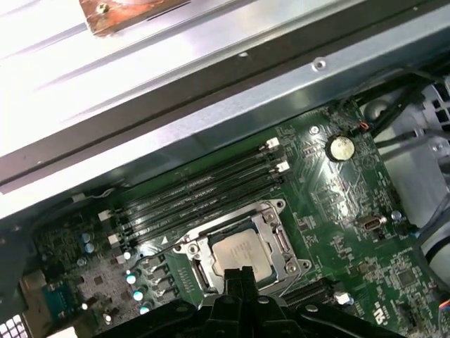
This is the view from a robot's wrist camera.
How much distance separates the camera from the cpu cover seen at (275, 240)?
[A] 10.2 centimeters
[B] 23.0 centimeters
[C] 34.6 centimeters
[D] 15.4 centimeters

[B] 23.0 centimeters

open gripper how much for the coin battery seen at (341, 147)?
[A] 8.2 centimeters
[B] 2.4 centimeters
[C] 4.5 centimeters

[B] 2.4 centimeters

How far apart, point to point, are the cpu cover seen at (275, 240) and the coin battery seen at (341, 147)?
[A] 9.5 centimeters
[B] 6.0 centimeters

[A] 9.5 centimeters

